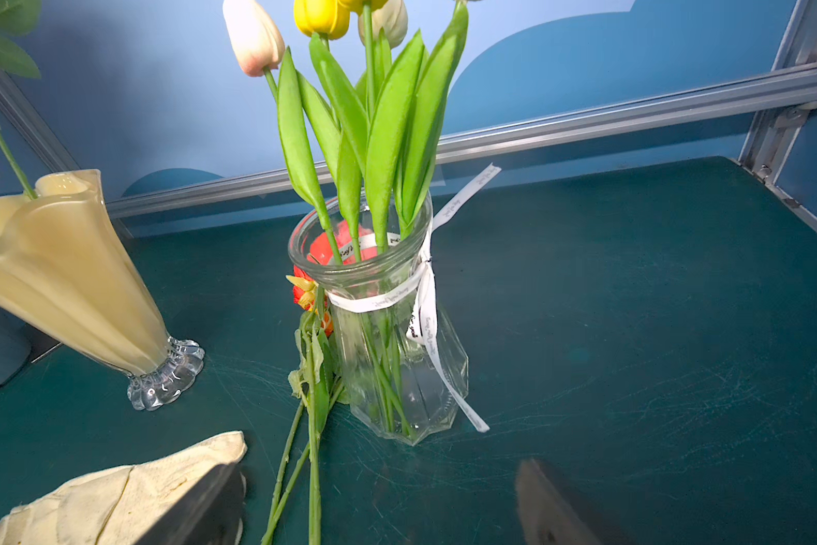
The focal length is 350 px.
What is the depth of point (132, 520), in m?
0.313
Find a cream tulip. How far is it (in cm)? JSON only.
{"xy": [256, 39], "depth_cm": 23.0}
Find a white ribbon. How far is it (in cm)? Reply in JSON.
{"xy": [421, 333], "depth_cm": 23.2}
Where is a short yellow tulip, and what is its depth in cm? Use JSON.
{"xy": [322, 15], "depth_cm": 21.5}
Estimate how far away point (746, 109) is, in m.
0.413
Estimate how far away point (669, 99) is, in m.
0.434
